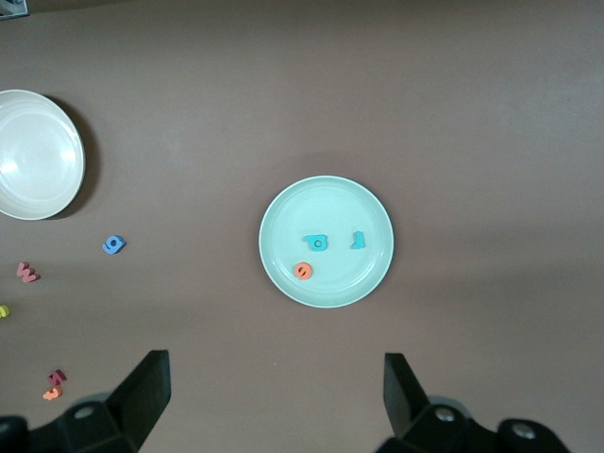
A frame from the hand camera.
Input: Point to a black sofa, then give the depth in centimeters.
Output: Black sofa not visible.
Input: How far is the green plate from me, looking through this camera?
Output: Approximately 56.0cm.
